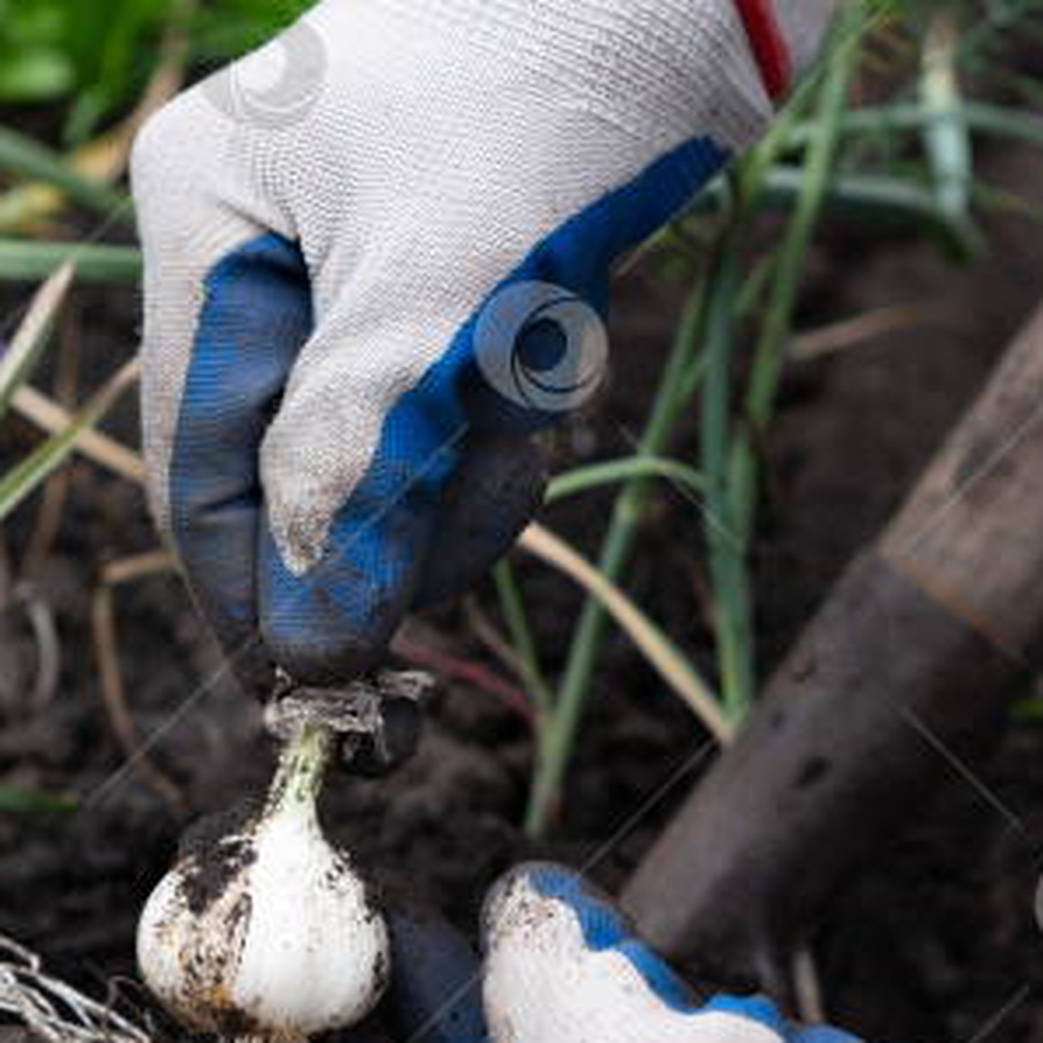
Query: how far is it the spot at column 57, row 841 to the garlic bulb located at column 267, row 918
[cm] Just the number.
Result: 10.9
Query: Compute the depth of the spot at column 614, row 761 in camera coordinates. [cm] Just the number.
Result: 63.5
Query: Depth reading at the garlic bulb, in cm? Just the number.
Result: 49.0
Query: Is the spot at column 768, row 22 more than 20 cm from where the picture was taken? Yes or no?
Result: Yes
Query: distance camera the spot at column 488, row 15
[cm] Just the number.
Result: 50.2
Query: please estimate depth for the spot at column 57, row 841
[cm] Just the number.
Result: 58.7
Query: What's the spatial distance between the spot at column 614, row 761 and the spot at column 768, row 22, in cm? Just the number.
Result: 16.0
